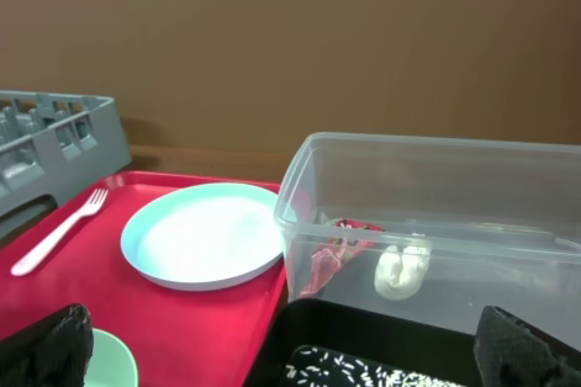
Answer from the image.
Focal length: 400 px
Prompt: Ignoring left-right and up-down, how far ahead of the fingers along the tool axis is the plate near (201, 240)?
Response: 29.4 cm

Prompt: To get my fingers lined up with the red wrapper, which way and how far do I move sideways?
Response: Right 3.9 cm

Prompt: In which lateral direction, left or right, does the white fork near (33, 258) sit relative to the gripper?
Response: Left

Prompt: Relative to the TCP, is the plate near (201, 240) off to the right? True or false?
Response: False

